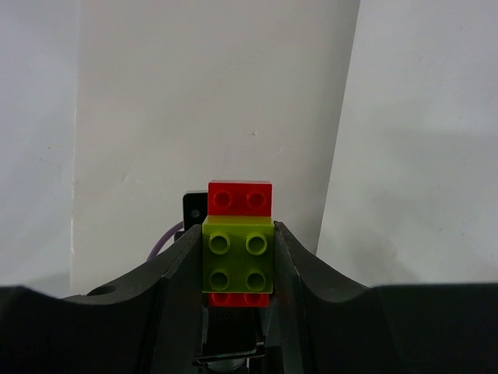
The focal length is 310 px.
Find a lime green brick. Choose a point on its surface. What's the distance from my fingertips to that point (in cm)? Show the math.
Where the fingertips would meet: at (239, 229), depth ~ 14.9 cm
Lime green brick: at (237, 241), depth ~ 13.1 cm
Forward = object depth - fingertip depth = 13.1 - 14.9 = -1.8 cm
Right of the fingertips ~ 0.0 cm
Down from the fingertips ~ 0.3 cm
Total distance = sqrt(forward**2 + right**2 + down**2) = sqrt((-1.8)**2 + 0.0**2 + 0.3**2) = 1.8 cm
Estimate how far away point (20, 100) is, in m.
0.640
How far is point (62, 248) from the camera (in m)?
0.720
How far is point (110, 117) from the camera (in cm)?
64.7
